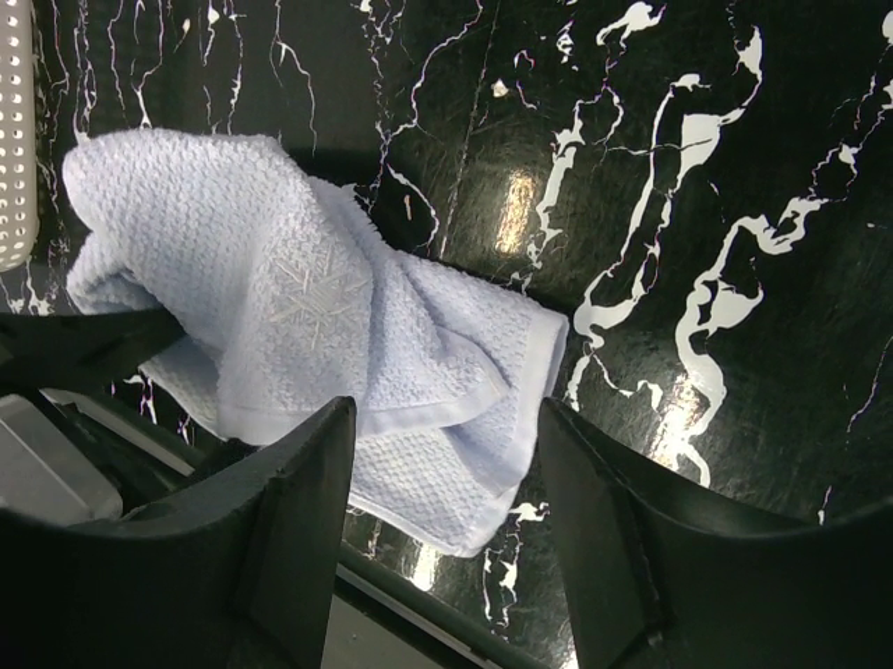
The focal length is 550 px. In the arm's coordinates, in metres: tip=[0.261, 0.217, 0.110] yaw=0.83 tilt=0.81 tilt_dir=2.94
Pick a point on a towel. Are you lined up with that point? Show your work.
Towel: pixel (302, 312)
Going straight down, the gripper lands at: (549, 350)
Offset right in the image ≈ -0.086 m
Offset up in the image ≈ 0.017 m
Image right, in the arm's axes = (cos(yaw), sin(yaw)) = (cos(0.83), sin(0.83)) = (0.675, 0.738)
Image up, in the arm's axes = (-sin(yaw), cos(yaw)) = (-0.738, 0.675)
Move = offset right · image right + offset up · image up = -0.086 · (0.675, 0.738) + 0.017 · (-0.738, 0.675) = (-0.071, -0.052) m
Goal = tip + move = (0.261, 0.217) + (-0.071, -0.052) = (0.190, 0.165) m
Distance to move = √((-0.071)² + (-0.052)²) = 0.088 m
Lined up (within 0.02 m)? 0.088 ≥ 0.02, so no
